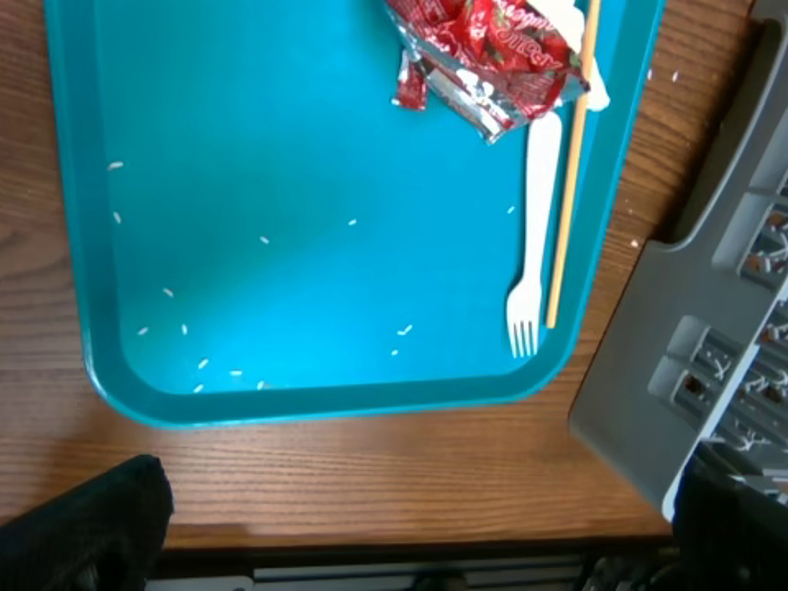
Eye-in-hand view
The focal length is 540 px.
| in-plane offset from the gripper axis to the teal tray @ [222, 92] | 3.8 inches to the left, then 1.9 inches up |
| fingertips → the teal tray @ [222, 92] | 9.0 inches |
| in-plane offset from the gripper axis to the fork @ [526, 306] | 2.7 inches to the right, then 3.6 inches down |
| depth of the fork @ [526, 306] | 14.2 inches |
